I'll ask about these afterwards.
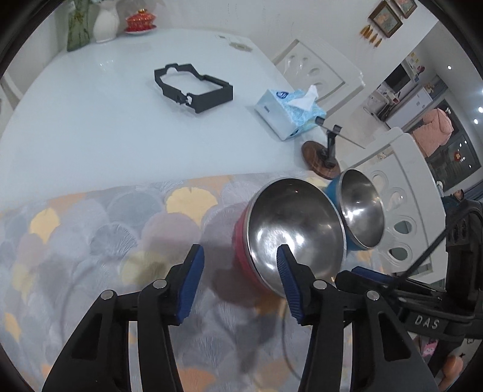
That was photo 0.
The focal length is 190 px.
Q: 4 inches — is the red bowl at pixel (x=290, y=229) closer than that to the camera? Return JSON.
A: {"result": false}
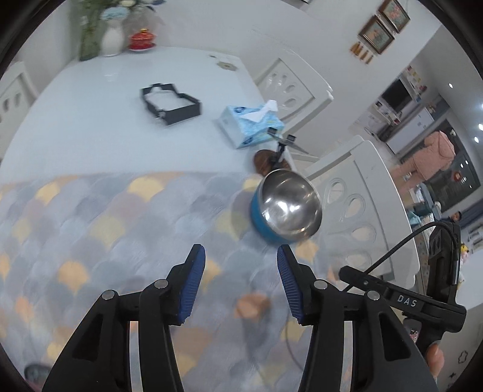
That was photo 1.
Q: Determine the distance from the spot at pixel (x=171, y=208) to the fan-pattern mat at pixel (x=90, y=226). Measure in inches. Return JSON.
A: {"result_in": 5.1}
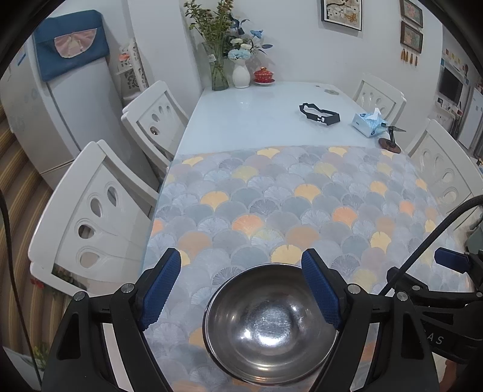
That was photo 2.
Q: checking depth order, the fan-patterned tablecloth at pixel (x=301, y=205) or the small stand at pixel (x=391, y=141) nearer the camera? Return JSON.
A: {"result": "fan-patterned tablecloth"}
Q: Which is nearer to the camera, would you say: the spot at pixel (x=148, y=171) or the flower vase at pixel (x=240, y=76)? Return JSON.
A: {"result": "flower vase at pixel (x=240, y=76)"}
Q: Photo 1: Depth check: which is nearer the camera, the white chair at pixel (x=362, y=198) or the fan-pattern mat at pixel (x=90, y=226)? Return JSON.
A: {"result": "fan-pattern mat"}
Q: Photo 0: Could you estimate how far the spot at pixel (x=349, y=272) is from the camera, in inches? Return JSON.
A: {"result_in": 5.0}
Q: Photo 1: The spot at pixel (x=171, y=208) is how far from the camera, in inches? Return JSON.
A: {"result_in": 10.2}
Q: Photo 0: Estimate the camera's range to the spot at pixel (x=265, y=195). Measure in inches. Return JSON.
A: {"result_in": 6.7}
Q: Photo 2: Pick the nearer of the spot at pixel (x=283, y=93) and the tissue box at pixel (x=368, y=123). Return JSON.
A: {"result": "tissue box at pixel (x=368, y=123)"}
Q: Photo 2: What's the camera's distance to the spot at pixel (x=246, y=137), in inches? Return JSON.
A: {"result_in": 20.4}
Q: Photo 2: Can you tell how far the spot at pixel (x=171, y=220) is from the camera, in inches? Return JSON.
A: {"result_in": 13.5}
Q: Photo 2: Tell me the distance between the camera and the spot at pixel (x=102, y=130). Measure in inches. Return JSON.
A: {"result_in": 30.0}
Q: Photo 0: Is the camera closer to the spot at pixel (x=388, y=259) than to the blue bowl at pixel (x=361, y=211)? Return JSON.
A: {"result": false}
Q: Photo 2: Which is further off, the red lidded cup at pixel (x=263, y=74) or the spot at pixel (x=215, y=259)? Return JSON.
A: {"result": "red lidded cup at pixel (x=263, y=74)"}
